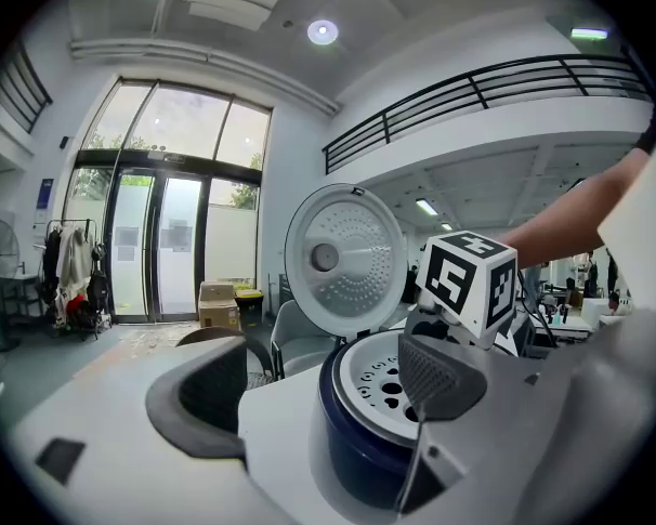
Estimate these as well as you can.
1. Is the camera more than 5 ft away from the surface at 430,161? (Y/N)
Y
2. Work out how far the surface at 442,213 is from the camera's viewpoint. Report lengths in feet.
It's roughly 20.4 ft from the lens.
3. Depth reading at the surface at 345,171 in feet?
12.6 ft or so.
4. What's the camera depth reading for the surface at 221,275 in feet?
Roughly 11.6 ft from the viewpoint.
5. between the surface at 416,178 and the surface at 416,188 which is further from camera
The surface at 416,188 lies farther out.
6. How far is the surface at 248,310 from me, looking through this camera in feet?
Roughly 10.5 ft from the viewpoint.
